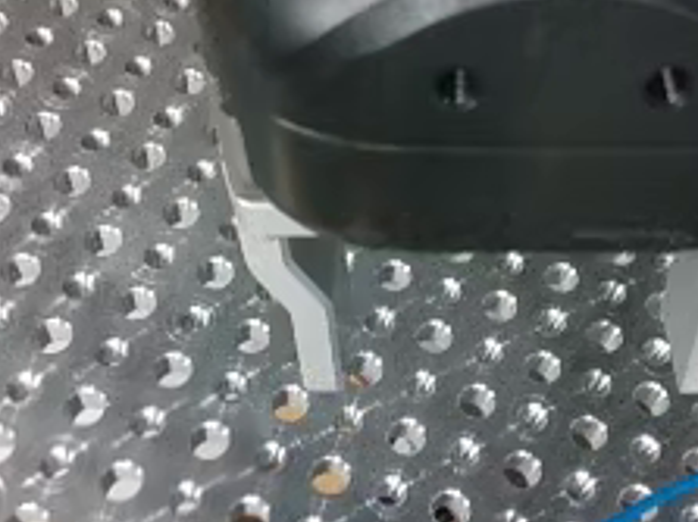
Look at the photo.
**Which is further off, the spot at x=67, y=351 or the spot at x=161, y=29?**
In this photo, of the spot at x=67, y=351 and the spot at x=161, y=29, the more distant one is the spot at x=161, y=29.

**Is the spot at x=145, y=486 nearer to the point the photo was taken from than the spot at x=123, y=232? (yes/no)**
Yes.

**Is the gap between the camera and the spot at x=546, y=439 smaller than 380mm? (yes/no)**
Yes.

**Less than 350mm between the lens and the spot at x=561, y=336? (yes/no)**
Yes.

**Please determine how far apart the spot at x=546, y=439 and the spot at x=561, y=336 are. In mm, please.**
The straight-line distance between the spot at x=546, y=439 and the spot at x=561, y=336 is 29mm.

